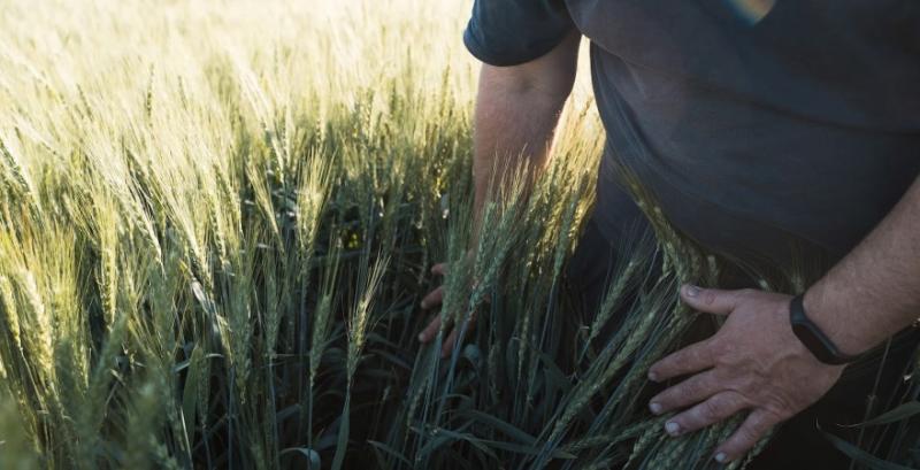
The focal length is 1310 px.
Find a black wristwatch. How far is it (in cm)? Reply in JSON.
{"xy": [814, 336], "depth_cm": 106.3}
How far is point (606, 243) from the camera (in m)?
1.379
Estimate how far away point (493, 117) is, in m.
1.388
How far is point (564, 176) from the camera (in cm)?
125.4
